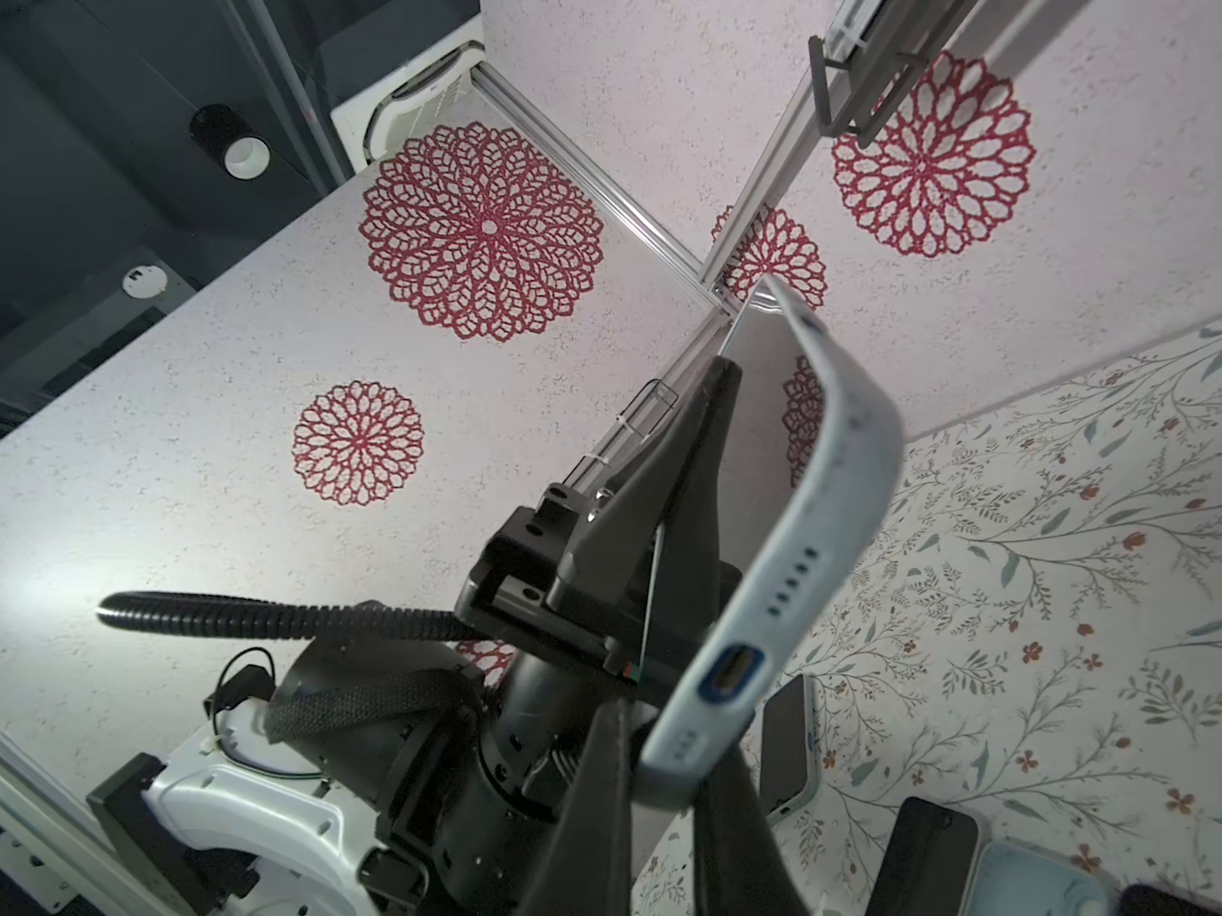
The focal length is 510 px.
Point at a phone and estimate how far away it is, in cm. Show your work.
Pixel: (787, 756)
Opposite edges: (788, 683), (788, 813)
Size in the image = 813 - 683 = 130 px
Physical size ~ 14.0 cm
Depth = focal length * physical size / size in the image = 510 * 14.0 / 130 = 54.9 cm
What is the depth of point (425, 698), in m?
0.20
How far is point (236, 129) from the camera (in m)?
1.72
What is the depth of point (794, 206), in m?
0.71
